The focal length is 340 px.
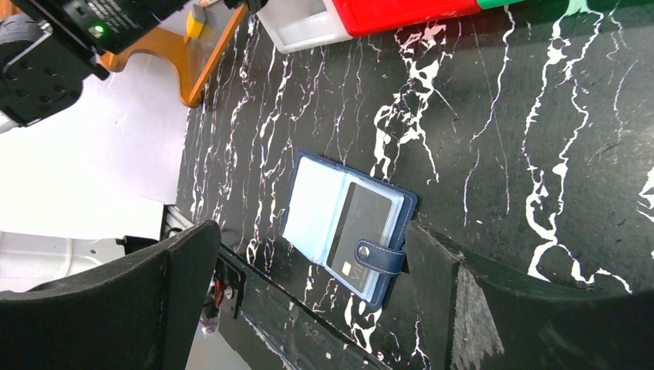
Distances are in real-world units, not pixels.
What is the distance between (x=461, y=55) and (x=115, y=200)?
0.735 meters

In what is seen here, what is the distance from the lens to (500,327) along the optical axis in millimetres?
69

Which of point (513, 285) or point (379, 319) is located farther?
point (379, 319)

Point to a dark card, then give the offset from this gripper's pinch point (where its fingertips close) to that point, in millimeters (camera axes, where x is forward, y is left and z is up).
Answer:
(357,225), offset (148, -34, -15)

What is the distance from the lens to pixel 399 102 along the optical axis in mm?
287

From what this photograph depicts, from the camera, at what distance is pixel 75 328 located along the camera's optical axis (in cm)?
6.4

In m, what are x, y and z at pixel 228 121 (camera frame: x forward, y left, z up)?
(0.558, 0.165, 0.112)

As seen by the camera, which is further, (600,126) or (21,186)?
(21,186)

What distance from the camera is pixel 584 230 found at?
0.181 meters

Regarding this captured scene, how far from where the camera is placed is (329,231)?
1.068ft

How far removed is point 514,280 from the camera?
78 millimetres

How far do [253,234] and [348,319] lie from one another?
203mm

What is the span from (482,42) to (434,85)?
43mm

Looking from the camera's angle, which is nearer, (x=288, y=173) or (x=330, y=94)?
(x=330, y=94)

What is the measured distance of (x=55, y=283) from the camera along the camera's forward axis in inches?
3.14

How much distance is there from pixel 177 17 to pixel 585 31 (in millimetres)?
713

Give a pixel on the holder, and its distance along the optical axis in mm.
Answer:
[312,209], 346 mm

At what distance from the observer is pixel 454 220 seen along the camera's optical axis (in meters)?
0.240

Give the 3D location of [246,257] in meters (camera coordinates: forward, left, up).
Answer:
(0.471, 0.114, -0.097)
